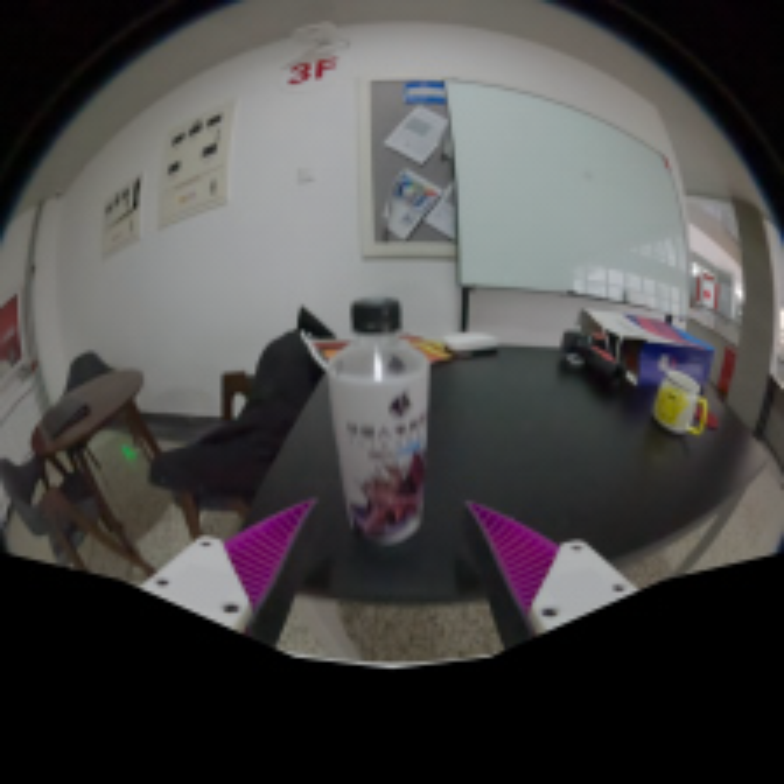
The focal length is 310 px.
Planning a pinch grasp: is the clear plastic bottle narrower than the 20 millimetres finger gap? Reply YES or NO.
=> NO
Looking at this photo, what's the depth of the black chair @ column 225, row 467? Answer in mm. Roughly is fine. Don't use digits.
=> Six hundred eleven millimetres
